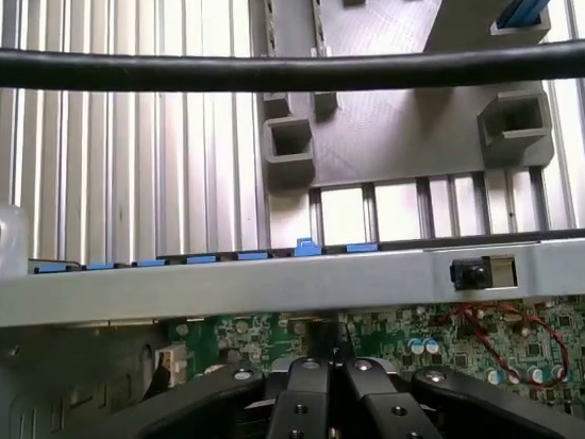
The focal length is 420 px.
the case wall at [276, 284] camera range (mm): 132
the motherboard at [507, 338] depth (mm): 263
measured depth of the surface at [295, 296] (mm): 131
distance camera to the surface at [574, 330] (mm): 259
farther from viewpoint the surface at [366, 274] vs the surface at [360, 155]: surface at [360, 155]
